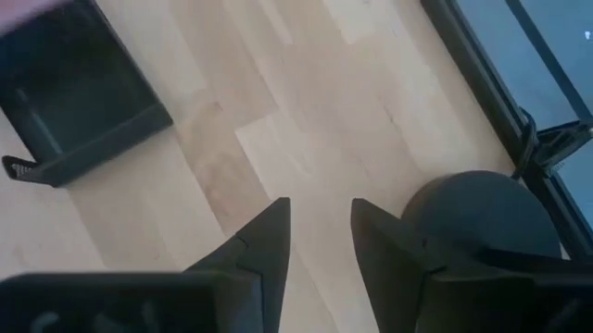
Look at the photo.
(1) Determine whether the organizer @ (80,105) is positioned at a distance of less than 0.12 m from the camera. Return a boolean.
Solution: False
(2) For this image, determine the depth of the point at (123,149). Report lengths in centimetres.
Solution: ~24.7 cm
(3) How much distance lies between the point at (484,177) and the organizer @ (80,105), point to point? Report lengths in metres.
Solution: ~0.354 m
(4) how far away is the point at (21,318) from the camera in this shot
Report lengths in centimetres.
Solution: ~3.7 cm
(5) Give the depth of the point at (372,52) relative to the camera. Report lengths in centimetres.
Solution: ~30.1 cm
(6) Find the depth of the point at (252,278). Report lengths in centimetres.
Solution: ~5.5 cm
